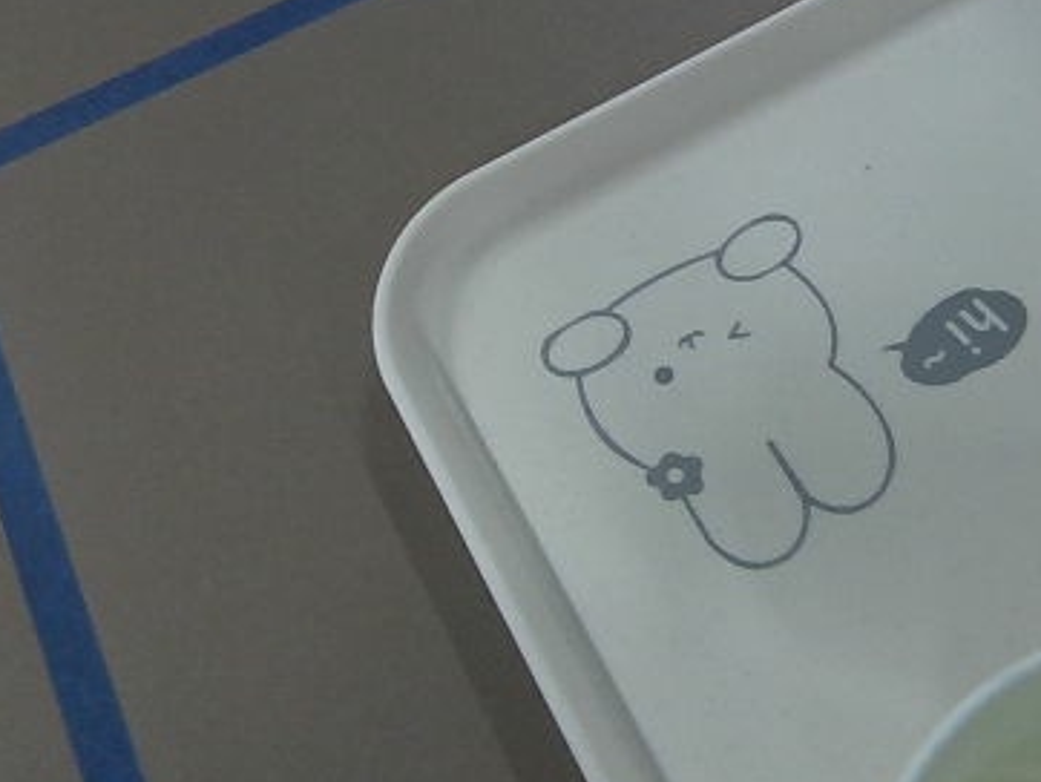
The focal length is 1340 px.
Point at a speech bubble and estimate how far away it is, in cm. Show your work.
Position in the image: (970, 329)
Edges: (901, 365), (1022, 304)
Size in pixels = √((1022 − 901)² + (365 − 304)²) = 136 px
Physical size ≈ 2.8 cm
Distance = focal length × physical size ÷ size in pixels = 1340 × 2.8 ÷ 136 = 27.6 cm
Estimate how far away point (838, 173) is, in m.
0.286
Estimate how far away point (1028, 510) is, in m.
0.249
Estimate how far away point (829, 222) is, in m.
0.281
